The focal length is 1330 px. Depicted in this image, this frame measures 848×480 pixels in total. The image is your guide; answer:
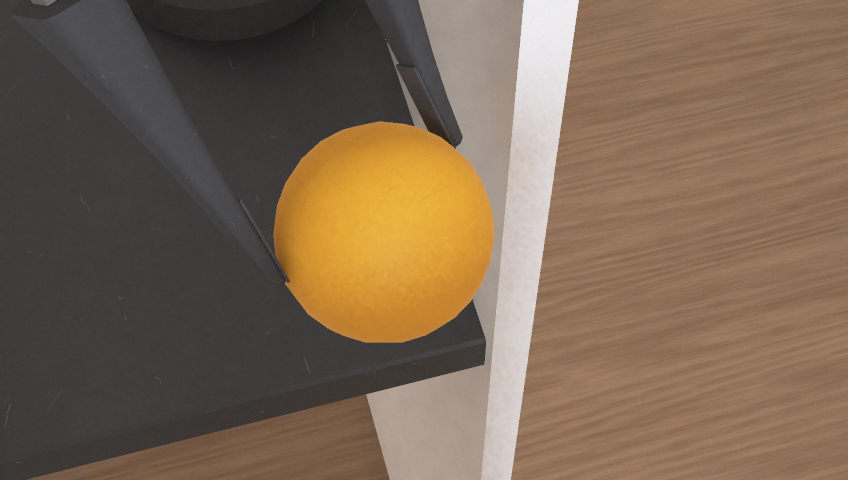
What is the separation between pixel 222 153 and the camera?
0.744m

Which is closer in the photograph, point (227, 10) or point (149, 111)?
point (149, 111)

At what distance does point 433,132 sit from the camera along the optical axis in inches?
18.77

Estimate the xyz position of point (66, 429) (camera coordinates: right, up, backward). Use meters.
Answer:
(-0.177, -0.094, -0.658)

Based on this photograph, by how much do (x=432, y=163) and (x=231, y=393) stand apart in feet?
0.885

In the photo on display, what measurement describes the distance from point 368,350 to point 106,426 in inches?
5.33

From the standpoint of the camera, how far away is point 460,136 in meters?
0.474

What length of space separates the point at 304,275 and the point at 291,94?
1.121ft

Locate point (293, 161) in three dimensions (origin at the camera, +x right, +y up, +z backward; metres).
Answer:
(-0.073, 0.044, -0.741)

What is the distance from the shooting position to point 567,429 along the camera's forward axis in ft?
5.450

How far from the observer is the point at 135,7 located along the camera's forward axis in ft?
2.579

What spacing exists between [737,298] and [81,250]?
1206mm

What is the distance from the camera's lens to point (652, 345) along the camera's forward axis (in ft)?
5.647

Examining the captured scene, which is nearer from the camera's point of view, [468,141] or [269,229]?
[468,141]

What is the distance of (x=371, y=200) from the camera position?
1.404ft

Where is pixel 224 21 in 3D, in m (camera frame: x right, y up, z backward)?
(-0.115, 0.126, -0.767)

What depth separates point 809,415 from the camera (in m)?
1.670

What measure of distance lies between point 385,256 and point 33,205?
1.183 ft

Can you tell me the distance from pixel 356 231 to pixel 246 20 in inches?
14.68

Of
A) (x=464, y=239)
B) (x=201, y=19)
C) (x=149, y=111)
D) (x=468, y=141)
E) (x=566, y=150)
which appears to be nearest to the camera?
(x=149, y=111)

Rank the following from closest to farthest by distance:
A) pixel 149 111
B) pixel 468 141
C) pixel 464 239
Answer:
pixel 149 111 < pixel 464 239 < pixel 468 141

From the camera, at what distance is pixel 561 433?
1.658m
